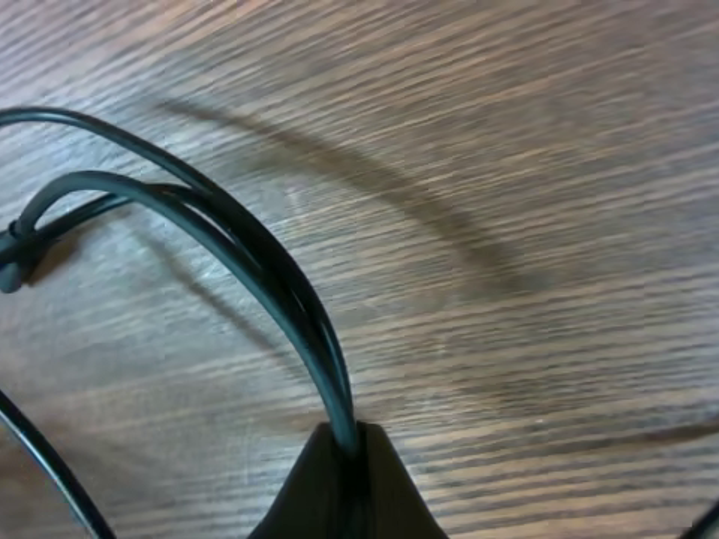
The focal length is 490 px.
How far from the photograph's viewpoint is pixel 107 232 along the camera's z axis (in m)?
0.144

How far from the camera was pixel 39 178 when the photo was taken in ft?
0.476

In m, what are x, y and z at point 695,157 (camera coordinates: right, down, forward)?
(0.071, -0.024, 0.103)

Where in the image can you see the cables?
(279, 285)

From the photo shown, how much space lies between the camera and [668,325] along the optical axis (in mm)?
111

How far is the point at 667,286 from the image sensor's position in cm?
10.9

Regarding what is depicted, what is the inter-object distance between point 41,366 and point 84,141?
0.260 ft

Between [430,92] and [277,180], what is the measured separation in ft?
0.145

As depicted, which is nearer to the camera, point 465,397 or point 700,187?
point 700,187

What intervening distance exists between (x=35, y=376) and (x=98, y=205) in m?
0.074

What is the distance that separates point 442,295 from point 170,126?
0.086m

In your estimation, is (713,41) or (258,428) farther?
(258,428)

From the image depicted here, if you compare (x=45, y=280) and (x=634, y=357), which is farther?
(x=45, y=280)

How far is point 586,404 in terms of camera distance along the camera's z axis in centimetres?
12.0

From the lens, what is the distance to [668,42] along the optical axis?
0.099 meters

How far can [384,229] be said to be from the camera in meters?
0.123

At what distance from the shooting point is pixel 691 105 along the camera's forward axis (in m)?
0.101

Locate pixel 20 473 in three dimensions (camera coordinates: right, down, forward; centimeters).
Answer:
(-12.6, 7.6, 17.6)
